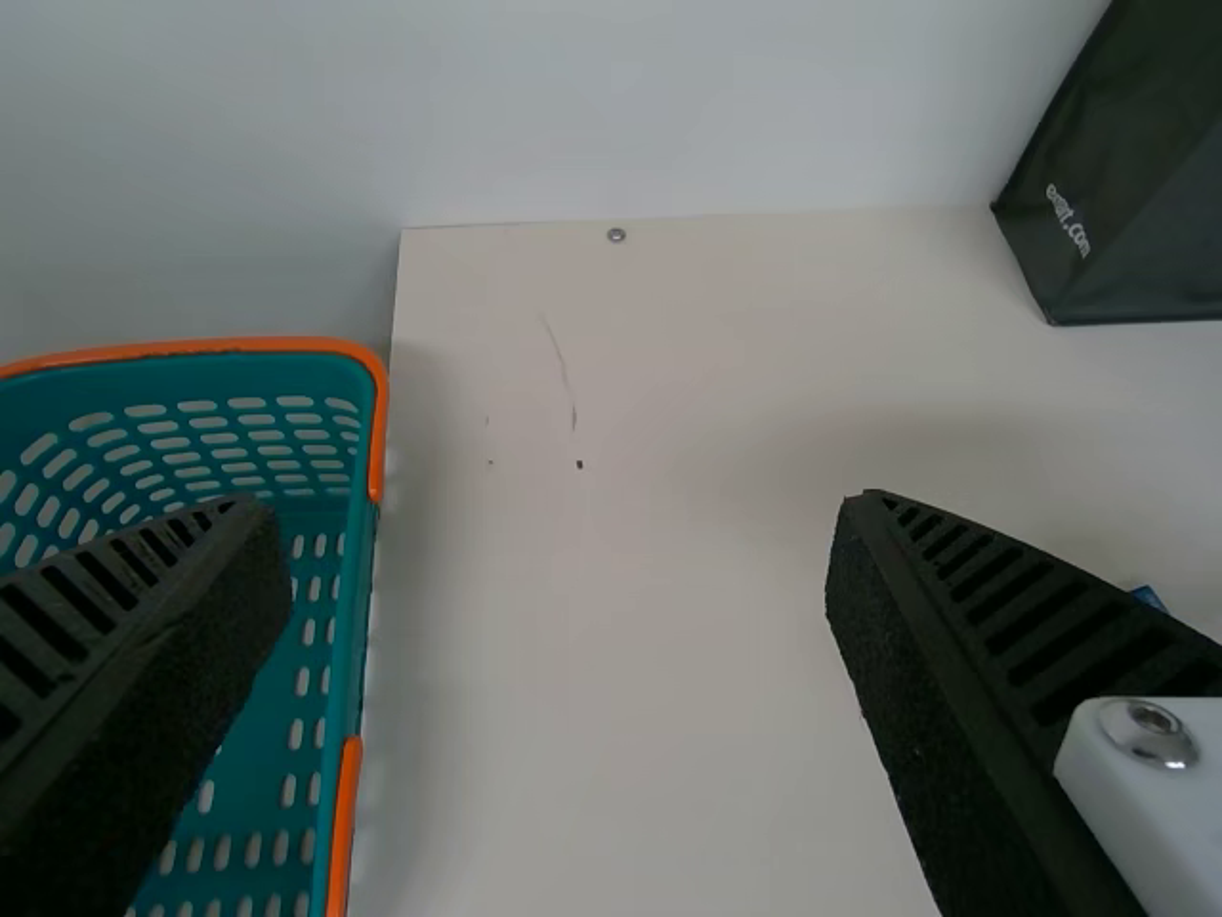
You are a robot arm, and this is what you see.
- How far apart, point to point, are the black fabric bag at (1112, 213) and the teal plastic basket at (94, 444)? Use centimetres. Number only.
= 71.2
